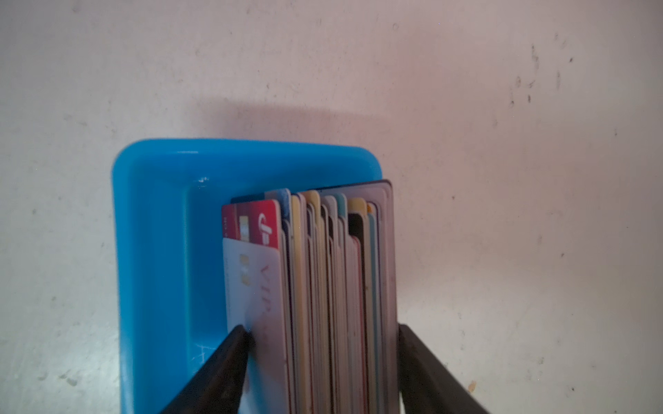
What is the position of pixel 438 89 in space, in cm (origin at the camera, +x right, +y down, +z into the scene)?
(8.0, -7.2, 15.3)

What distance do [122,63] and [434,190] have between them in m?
0.18

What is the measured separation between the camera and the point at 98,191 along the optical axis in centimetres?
10.4

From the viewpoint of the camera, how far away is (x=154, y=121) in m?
0.11

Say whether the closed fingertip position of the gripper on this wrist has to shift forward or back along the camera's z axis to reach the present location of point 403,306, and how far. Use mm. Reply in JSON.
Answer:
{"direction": "forward", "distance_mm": 51}

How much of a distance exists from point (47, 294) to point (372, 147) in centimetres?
16.8

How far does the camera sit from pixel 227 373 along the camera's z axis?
0.240ft

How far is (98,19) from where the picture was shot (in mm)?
108

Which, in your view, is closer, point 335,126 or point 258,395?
point 258,395

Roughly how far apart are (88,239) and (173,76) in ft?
0.27

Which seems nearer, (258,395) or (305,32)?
(258,395)

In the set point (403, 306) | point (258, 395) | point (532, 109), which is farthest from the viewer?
point (532, 109)

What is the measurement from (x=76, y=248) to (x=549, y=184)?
0.29 meters

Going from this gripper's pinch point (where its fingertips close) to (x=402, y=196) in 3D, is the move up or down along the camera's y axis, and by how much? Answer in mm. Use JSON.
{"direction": "up", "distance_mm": 56}

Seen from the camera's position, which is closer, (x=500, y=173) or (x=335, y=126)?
(x=335, y=126)

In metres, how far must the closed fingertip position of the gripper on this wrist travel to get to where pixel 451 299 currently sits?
0.11

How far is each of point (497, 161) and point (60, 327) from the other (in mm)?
258

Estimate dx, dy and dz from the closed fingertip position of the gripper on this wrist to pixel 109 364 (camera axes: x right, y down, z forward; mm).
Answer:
(-91, 15, 8)

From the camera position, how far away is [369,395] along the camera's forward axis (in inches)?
2.87

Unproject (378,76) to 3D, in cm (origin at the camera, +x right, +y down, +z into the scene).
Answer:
(3.8, -7.5, 14.3)

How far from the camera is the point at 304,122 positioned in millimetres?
131

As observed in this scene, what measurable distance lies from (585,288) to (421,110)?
19.0cm

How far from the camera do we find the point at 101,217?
10.3cm

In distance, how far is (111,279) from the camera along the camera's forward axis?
103 mm

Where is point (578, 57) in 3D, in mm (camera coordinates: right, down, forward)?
(207, -110, 184)

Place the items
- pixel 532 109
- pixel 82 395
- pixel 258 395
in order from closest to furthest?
pixel 258 395 < pixel 82 395 < pixel 532 109

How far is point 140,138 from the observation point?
0.363 ft
